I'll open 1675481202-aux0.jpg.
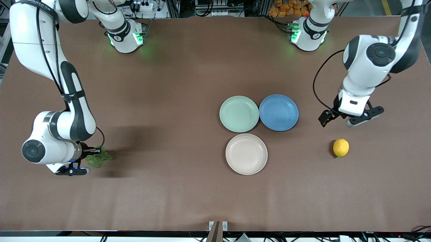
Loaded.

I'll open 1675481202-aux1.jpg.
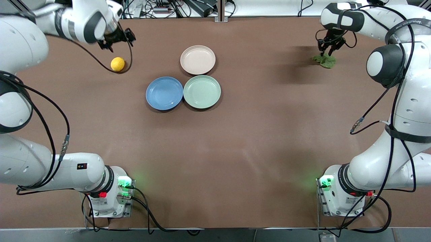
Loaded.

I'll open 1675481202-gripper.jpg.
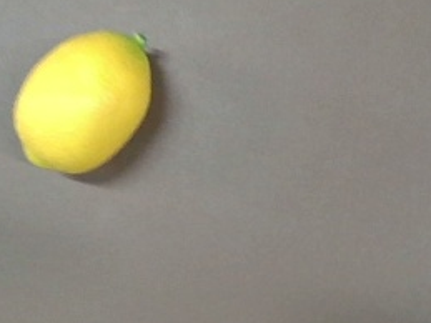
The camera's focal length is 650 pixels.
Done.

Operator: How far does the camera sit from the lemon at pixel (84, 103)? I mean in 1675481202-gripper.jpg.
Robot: about 13.3 inches
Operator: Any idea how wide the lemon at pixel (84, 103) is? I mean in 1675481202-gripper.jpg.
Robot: about 2.9 inches
